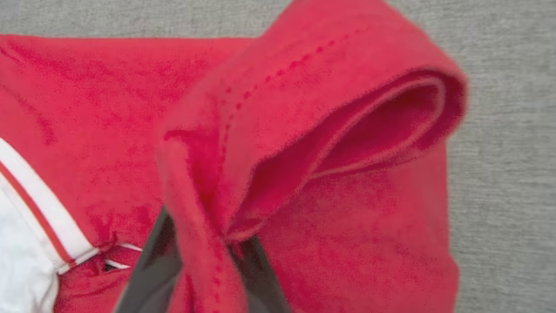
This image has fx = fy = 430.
Question: How far apart are point (349, 214) and point (58, 163) in real space, point to point? Measure in centimeters. Tell me briefly.
Answer: The real-world distance between point (349, 214) and point (58, 163) is approximately 13.5 centimetres.

Question: How far apart are point (109, 244) and point (376, 228) in real space, point to point? Measure in centimeters. Tell me briefly.
Answer: The real-world distance between point (109, 244) and point (376, 228) is approximately 11.2 centimetres.

Question: How far apart are point (267, 76) and point (107, 250) in real space, point to point? Measure in centimeters. Tell me briefly.
Answer: The real-world distance between point (267, 76) and point (107, 250) is approximately 13.5 centimetres.

Question: Which is farther from the spot the photo was taken from, point (376, 228) or point (109, 244)? Tell me briefly.
Answer: Between point (109, 244) and point (376, 228), the one that lies farther from the camera is point (109, 244).

Question: how much further is point (349, 214) than point (267, 68) from the cam
Measure in centimeters. Tell me briefly.
Answer: The range offset of point (349, 214) beyond point (267, 68) is 6.7 centimetres.

Question: Distance of point (58, 163) from the lens? Measure in centimeters. Tell me briefly.
Answer: The z-distance from the camera to point (58, 163) is 19.1 centimetres.

Question: How far is point (267, 76) from where the picture was taken? Measure in centimeters. Tell me briefly.
Answer: Point (267, 76) is at a depth of 8.9 centimetres.

Question: Could you estimate how far point (107, 250) is from the camera? Measure in centimeters. Tell me briefly.
Answer: The range from the camera to point (107, 250) is 18.5 centimetres.

